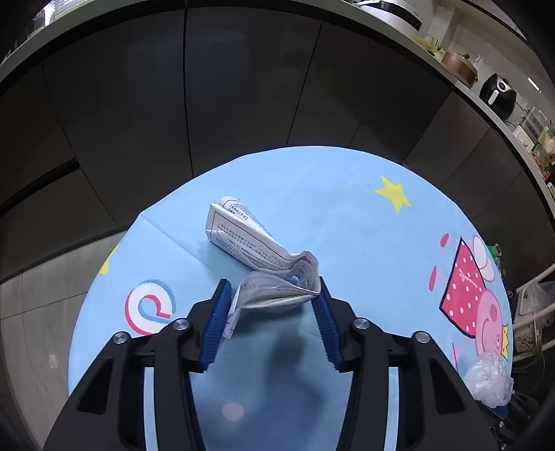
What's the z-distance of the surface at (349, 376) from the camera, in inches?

4.4 in

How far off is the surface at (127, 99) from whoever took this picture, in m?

0.330 m

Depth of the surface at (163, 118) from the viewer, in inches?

16.9 in

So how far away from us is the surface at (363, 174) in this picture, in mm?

213 mm

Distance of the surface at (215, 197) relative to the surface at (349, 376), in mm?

166 mm

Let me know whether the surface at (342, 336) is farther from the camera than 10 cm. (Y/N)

N

